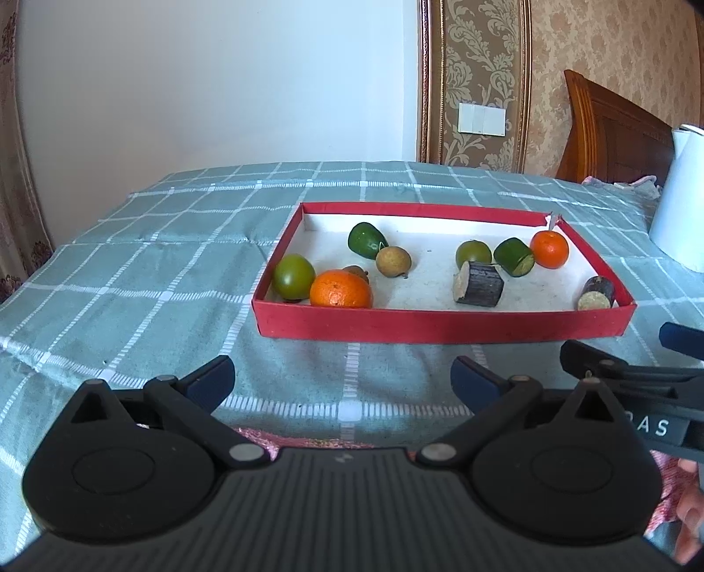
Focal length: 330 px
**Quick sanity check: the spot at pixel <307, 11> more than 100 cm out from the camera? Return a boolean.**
false

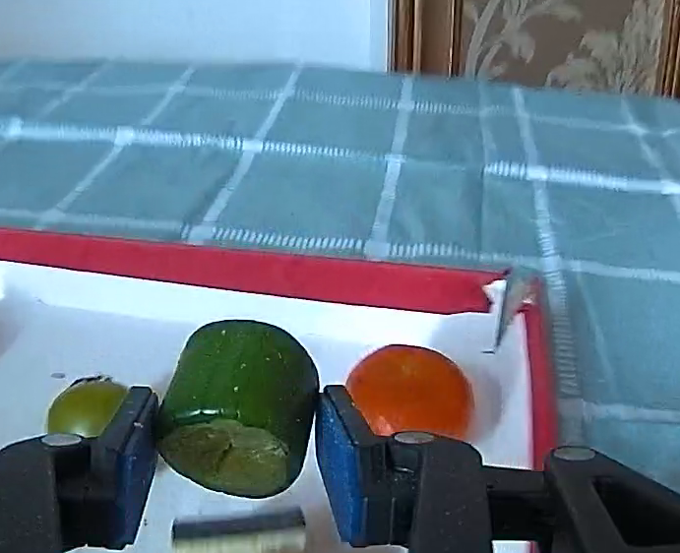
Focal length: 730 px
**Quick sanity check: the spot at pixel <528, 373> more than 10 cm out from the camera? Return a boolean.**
true

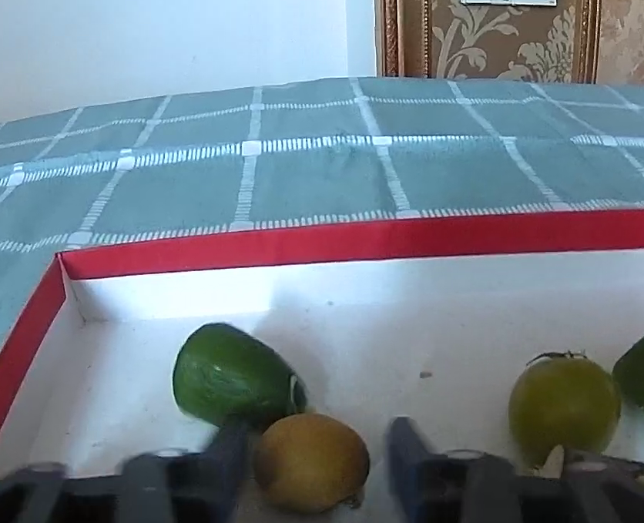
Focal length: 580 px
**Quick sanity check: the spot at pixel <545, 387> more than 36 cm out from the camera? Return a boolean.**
false

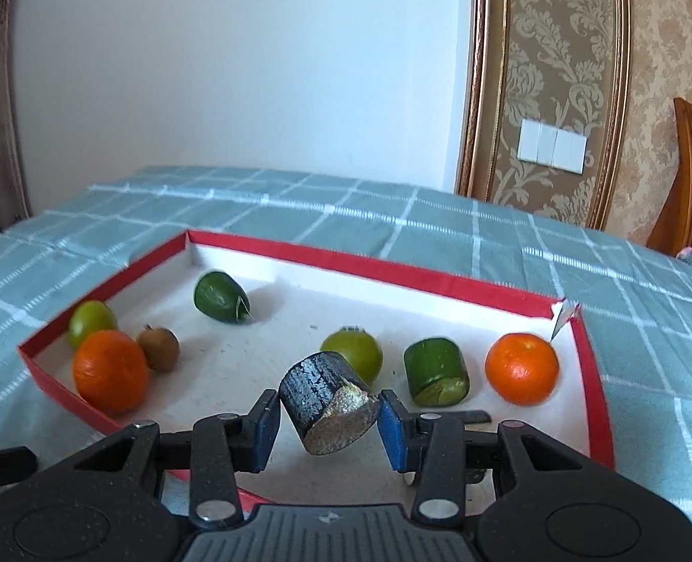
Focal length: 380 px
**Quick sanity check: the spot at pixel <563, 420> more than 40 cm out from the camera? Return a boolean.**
false

